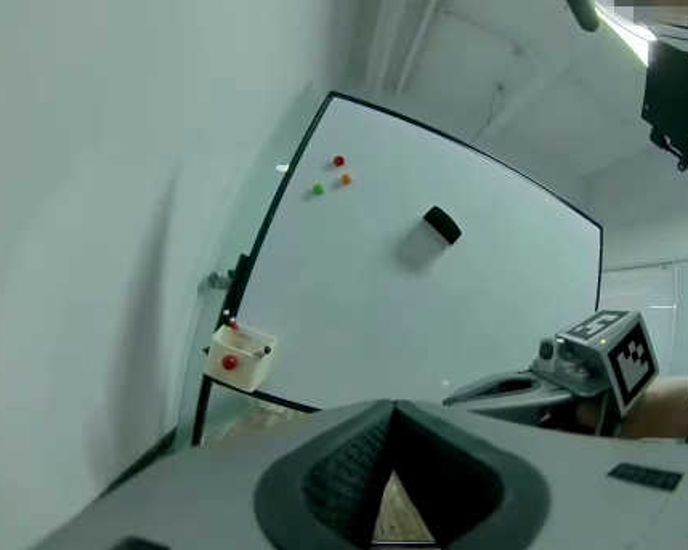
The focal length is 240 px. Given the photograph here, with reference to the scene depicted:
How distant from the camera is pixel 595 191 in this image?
7.792 feet

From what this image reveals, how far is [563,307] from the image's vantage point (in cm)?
60.2

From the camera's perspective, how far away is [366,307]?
0.588 meters

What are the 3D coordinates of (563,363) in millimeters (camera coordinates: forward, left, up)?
(148, -184, -76)

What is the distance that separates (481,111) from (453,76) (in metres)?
0.592

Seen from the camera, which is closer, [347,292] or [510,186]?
[347,292]

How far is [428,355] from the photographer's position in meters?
0.575

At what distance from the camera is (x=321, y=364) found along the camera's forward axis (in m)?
0.567

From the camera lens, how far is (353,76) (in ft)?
7.914

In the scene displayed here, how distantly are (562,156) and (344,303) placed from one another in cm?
384.8

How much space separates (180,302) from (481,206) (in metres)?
1.246

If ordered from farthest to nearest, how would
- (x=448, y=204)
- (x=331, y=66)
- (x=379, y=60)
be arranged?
(x=379, y=60) → (x=331, y=66) → (x=448, y=204)

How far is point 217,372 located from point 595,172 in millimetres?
4576

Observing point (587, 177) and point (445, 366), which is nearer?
point (445, 366)

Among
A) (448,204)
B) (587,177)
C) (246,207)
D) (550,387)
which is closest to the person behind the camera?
(550,387)

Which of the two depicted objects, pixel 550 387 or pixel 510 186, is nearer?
pixel 550 387

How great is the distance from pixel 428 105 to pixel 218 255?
285.7 cm

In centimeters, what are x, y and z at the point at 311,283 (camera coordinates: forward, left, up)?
(59.3, 7.8, -1.9)

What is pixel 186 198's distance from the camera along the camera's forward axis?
85.9 centimetres

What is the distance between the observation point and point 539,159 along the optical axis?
251.1 centimetres

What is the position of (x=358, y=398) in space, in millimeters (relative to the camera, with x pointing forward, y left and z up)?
(555, -29, -303)

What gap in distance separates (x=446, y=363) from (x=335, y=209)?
0.497m

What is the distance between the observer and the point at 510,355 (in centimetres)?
57.8
